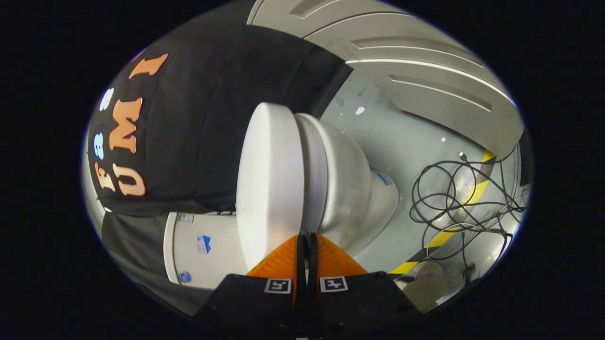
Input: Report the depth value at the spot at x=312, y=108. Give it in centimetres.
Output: approximately 79.9 centimetres
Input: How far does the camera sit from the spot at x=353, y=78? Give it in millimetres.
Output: approximately 576 millimetres
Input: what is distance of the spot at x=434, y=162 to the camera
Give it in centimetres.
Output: approximately 35.0 centimetres
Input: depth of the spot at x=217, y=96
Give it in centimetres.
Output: approximately 51.2 centimetres
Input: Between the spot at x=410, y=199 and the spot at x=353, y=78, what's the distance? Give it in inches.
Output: approximately 26.0 inches
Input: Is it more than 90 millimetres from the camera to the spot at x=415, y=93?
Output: yep
